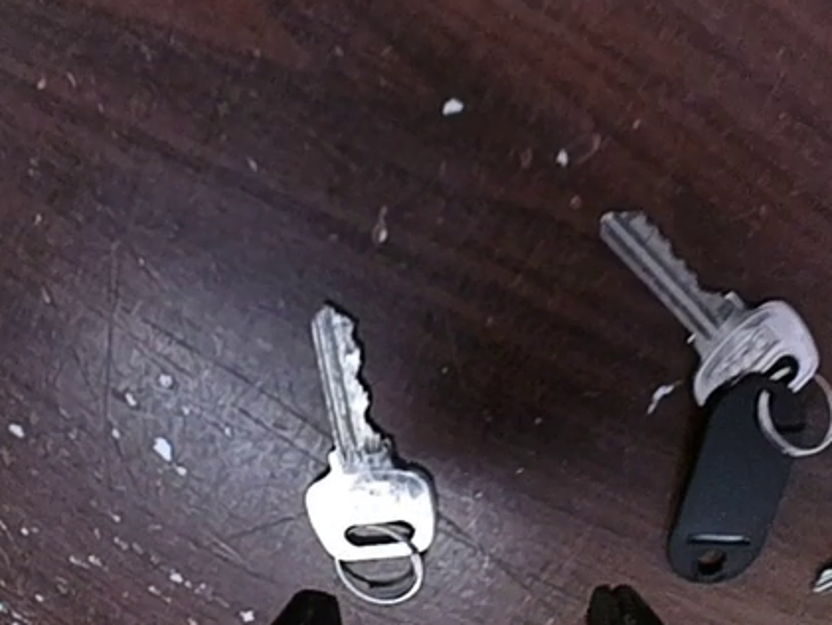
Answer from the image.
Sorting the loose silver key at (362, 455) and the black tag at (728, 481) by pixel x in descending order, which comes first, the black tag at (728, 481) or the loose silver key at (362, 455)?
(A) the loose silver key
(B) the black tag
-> (B) the black tag
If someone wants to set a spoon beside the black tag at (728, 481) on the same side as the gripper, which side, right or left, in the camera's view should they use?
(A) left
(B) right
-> (A) left
